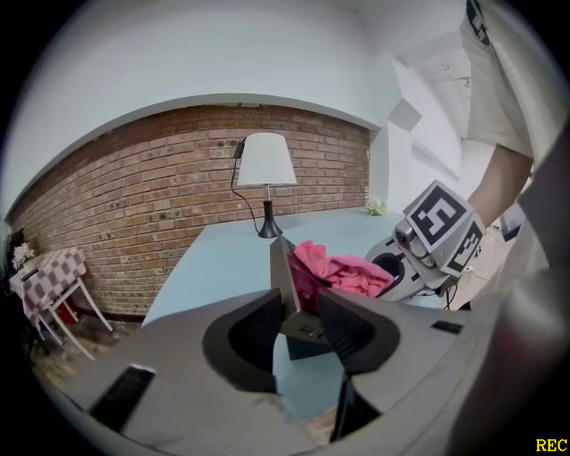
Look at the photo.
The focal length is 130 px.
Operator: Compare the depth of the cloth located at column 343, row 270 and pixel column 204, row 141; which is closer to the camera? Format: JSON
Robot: {"answer": "cloth located at column 343, row 270"}
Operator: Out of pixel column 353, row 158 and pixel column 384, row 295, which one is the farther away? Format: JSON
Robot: {"answer": "pixel column 353, row 158"}
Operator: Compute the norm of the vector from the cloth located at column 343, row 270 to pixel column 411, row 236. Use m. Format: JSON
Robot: {"answer_m": 0.097}
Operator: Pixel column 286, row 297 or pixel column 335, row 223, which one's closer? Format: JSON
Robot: {"answer": "pixel column 286, row 297"}
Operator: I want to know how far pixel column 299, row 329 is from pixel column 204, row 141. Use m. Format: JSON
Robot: {"answer_m": 0.839}
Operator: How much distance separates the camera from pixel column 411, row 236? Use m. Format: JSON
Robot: {"answer_m": 0.130}
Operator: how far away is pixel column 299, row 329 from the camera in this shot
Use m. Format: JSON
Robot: {"answer_m": 0.105}
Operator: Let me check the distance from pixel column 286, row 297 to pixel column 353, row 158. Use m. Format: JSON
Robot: {"answer_m": 1.078}
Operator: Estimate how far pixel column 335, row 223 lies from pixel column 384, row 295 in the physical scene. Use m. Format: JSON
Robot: {"answer_m": 0.498}
